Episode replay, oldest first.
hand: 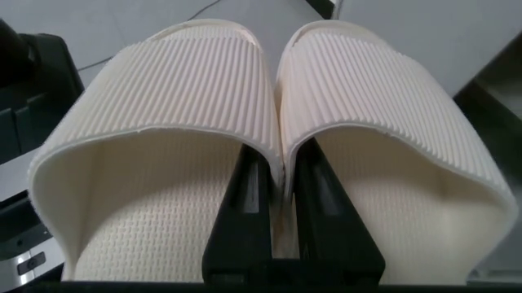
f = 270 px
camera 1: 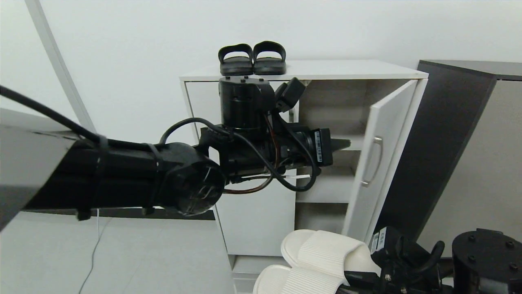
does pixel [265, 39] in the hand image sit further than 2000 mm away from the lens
No.
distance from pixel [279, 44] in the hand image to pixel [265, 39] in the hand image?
56 mm.
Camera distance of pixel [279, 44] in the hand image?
845 mm.
